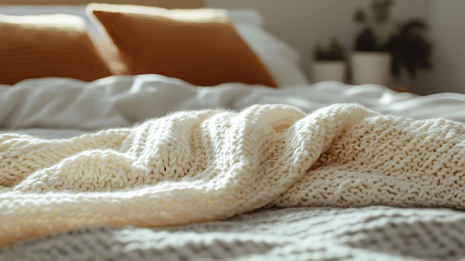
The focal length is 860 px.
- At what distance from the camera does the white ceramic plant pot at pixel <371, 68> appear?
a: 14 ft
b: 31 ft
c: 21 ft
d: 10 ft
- d
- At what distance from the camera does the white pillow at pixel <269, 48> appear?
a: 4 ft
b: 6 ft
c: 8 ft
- c
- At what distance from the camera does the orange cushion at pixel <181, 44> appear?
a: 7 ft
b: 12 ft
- a
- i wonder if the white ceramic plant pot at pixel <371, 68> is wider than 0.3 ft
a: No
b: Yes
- b
